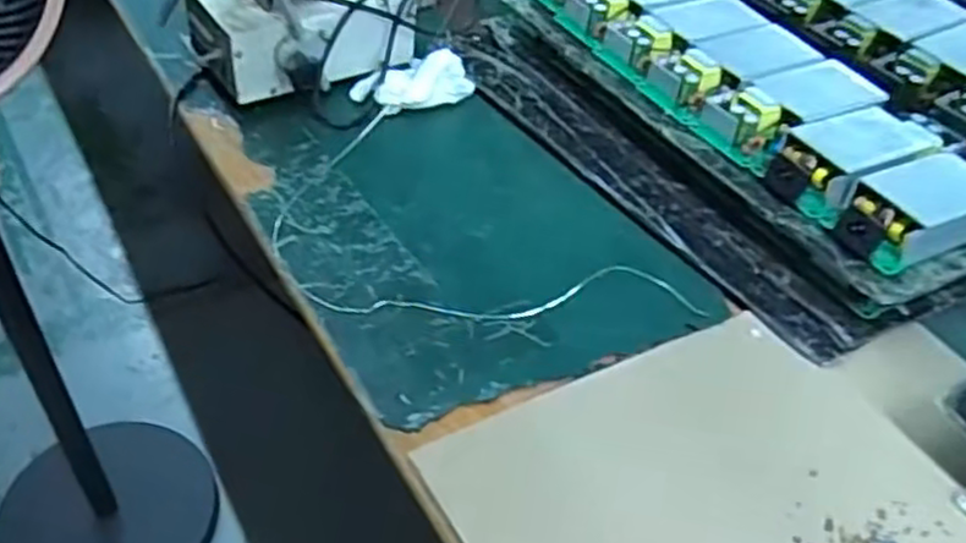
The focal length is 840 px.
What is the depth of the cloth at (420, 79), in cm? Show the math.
Opposite edges: (350, 100), (461, 58)
Physical size ≈ 10.4 cm
Apparent size = √((461 - 350)² + (100 - 58)²) = 119 px
Distance = focal length × physical size / apparent size = 840 × 10.4 / 119 = 73.4 cm
